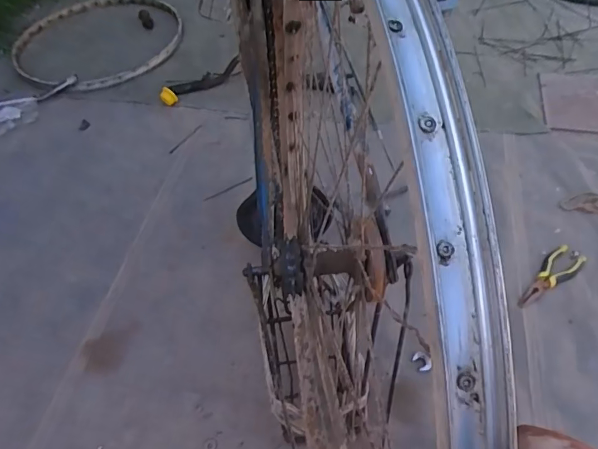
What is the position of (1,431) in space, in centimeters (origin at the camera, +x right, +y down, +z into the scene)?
(-49.7, 34.5, 70.4)

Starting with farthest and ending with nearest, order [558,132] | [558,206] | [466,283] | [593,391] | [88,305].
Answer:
[558,132]
[558,206]
[88,305]
[593,391]
[466,283]

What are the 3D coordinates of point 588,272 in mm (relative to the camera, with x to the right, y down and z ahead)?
(567, 95, 903)

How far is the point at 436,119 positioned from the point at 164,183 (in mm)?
929

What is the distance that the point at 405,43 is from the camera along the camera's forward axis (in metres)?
0.19

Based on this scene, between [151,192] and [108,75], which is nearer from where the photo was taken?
[151,192]

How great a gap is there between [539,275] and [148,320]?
2.543 feet

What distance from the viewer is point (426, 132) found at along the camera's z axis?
0.18 metres

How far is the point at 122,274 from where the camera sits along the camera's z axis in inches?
35.57

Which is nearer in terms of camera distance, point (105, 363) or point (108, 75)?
point (105, 363)

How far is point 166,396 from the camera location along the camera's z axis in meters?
0.78

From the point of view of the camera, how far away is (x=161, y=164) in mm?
1059

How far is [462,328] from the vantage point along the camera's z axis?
0.17 meters

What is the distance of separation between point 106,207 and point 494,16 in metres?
1.30

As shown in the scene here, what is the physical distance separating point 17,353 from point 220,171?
0.59 meters

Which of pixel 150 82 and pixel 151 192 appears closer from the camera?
pixel 151 192

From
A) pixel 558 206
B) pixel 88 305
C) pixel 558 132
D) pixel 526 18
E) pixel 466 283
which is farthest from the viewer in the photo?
pixel 526 18

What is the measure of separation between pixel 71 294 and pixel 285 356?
440mm

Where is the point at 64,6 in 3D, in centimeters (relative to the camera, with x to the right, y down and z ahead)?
(-76.5, -70.9, 141.5)

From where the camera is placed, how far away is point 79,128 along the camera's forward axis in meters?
1.11

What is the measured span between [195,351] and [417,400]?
0.41 meters

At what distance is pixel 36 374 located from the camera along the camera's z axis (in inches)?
30.03

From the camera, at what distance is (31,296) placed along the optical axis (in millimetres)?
833
